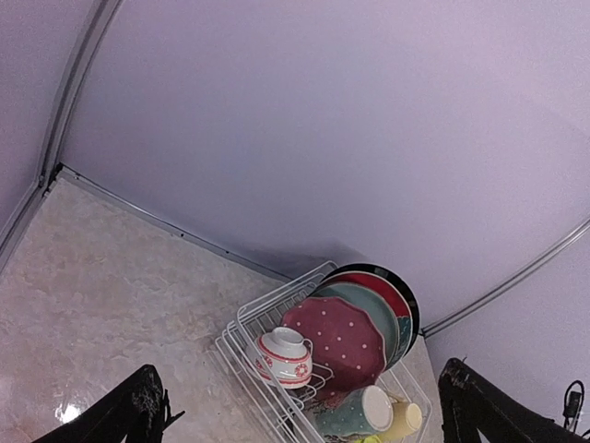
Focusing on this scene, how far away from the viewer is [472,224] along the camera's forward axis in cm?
68.0

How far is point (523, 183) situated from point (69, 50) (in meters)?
0.86

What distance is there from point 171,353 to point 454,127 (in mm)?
580

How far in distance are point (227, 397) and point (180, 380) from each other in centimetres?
8.1

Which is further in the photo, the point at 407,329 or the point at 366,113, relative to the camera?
the point at 407,329

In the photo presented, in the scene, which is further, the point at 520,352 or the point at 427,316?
the point at 427,316

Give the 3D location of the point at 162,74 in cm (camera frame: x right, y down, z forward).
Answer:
(-18.6, -20.7, 39.9)

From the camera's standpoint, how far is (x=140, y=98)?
0.42 m

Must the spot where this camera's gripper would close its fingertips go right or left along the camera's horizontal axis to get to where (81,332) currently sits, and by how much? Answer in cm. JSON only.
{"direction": "left", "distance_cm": 28.9}

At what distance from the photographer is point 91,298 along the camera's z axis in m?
0.40

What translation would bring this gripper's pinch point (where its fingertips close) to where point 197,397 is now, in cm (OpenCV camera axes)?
(-14.5, 20.5, 32.2)

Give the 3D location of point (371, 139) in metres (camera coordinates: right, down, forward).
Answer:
(0.123, -0.133, 0.507)

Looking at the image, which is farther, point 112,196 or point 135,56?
point 112,196

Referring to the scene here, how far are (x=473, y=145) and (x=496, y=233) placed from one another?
306 mm

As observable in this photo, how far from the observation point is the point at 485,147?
0.53 m

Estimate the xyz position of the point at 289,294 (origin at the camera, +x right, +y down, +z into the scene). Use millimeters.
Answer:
(-12, 157, 695)

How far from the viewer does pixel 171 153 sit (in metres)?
0.49

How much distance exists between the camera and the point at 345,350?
20.12 inches

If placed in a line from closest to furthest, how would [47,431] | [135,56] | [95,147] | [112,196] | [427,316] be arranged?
[47,431], [135,56], [95,147], [112,196], [427,316]

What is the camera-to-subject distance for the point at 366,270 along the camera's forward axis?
58.6cm

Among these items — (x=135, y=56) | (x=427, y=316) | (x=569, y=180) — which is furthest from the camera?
(x=427, y=316)

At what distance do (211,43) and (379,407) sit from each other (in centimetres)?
55.5

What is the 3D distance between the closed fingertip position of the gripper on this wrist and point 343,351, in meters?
0.46

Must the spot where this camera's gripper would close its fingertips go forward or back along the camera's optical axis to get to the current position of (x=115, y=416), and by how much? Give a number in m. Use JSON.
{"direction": "back", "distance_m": 0.029}

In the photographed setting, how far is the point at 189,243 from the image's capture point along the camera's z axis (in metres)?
0.59

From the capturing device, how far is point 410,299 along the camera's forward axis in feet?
1.83

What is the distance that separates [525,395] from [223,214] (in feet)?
3.14
